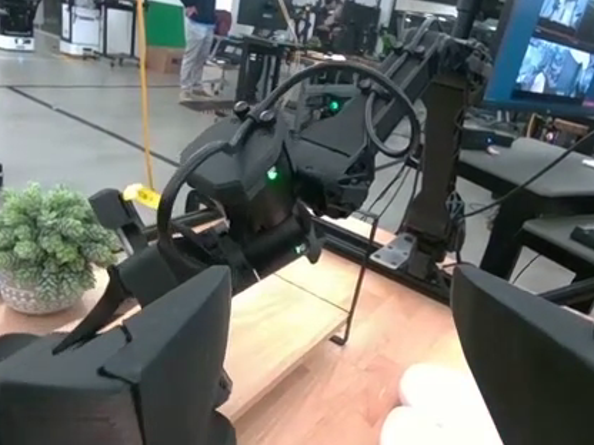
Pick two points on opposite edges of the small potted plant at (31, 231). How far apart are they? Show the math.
Real span ≈ 14.1 cm
Edge pixels: (3, 194), (80, 297)
Span in the image = √((80 − 3)² + (297 − 194)²) = 129 px
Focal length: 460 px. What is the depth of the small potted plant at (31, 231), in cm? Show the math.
Depth = focal length × real span ÷ span in the image = 460 × 14.1 ÷ 129 = 50.3 cm
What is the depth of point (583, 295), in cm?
62.9
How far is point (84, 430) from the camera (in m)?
0.05
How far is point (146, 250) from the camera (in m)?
0.29
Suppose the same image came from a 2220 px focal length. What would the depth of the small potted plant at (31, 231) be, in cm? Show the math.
Depth = focal length × real span ÷ span in the image = 2220 × 14.1 ÷ 129 = 242.7 cm
